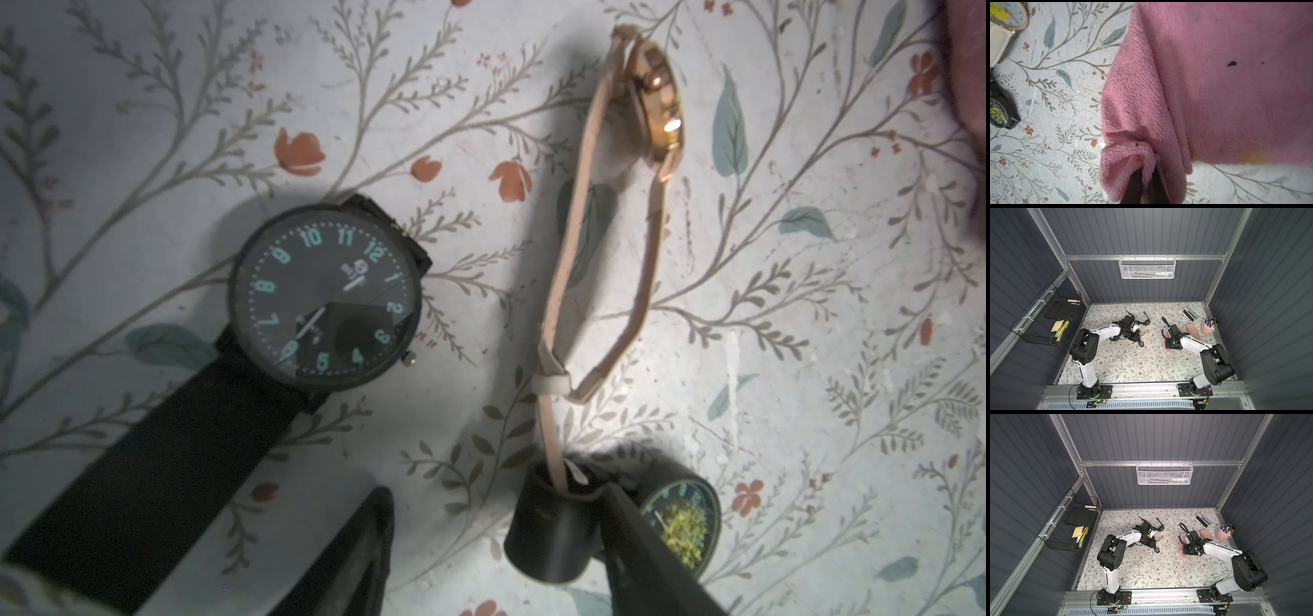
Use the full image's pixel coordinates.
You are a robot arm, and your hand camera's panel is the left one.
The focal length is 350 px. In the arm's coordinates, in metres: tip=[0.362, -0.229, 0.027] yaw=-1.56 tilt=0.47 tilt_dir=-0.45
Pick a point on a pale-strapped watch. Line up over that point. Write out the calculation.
Pale-strapped watch: pixel (656, 107)
Going straight down, the gripper lands at: (485, 482)
Offset right in the image ≈ 0.035 m
Offset up in the image ≈ 0.095 m
Image right, in the arm's axes = (cos(yaw), sin(yaw)) = (cos(-1.56), sin(-1.56)) = (0.011, -1.000)
Image up, in the arm's axes = (-sin(yaw), cos(yaw)) = (1.000, 0.011)
Move = offset right × image right + offset up × image up = 0.035 × (0.011, -1.000) + 0.095 × (1.000, 0.011) = (0.095, -0.034) m
Target = tip + move = (0.362, -0.229) + (0.095, -0.034) = (0.457, -0.263) m
Distance to move = √(0.095² + (-0.034)²) = 0.101 m
Lined up before moving (within 0.02 m)? 0.101 ≥ 0.02, so no
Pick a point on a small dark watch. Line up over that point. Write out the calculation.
Small dark watch: pixel (683, 525)
Going straight down, the gripper lands at: (485, 482)
Offset right in the image ≈ 0.062 m
Offset up in the image ≈ -0.016 m
Image right, in the arm's axes = (cos(yaw), sin(yaw)) = (cos(-1.56), sin(-1.56)) = (0.011, -1.000)
Image up, in the arm's axes = (-sin(yaw), cos(yaw)) = (1.000, 0.011)
Move = offset right × image right + offset up × image up = 0.062 × (0.011, -1.000) + (-0.016) × (1.000, 0.011) = (-0.015, -0.062) m
Target = tip + move = (0.362, -0.229) + (-0.015, -0.062) = (0.347, -0.291) m
Distance to move = √((-0.015)² + (-0.062)²) = 0.064 m
Lined up before moving (within 0.02 m)? 0.064 ≥ 0.02, so no
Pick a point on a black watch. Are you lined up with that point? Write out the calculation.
Black watch: pixel (322, 304)
Going straight down, the gripper lands at: (485, 482)
Offset right in the image ≈ -0.041 m
Offset up in the image ≈ 0.051 m
Image right, in the arm's axes = (cos(yaw), sin(yaw)) = (cos(-1.56), sin(-1.56)) = (0.011, -1.000)
Image up, in the arm's axes = (-sin(yaw), cos(yaw)) = (1.000, 0.011)
Move = offset right × image right + offset up × image up = -0.041 × (0.011, -1.000) + 0.051 × (1.000, 0.011) = (0.051, 0.042) m
Target = tip + move = (0.362, -0.229) + (0.051, 0.042) = (0.413, -0.187) m
Distance to move = √(0.051² + 0.042²) = 0.066 m
Lined up (within 0.02 m)? 0.066 ≥ 0.02, so no
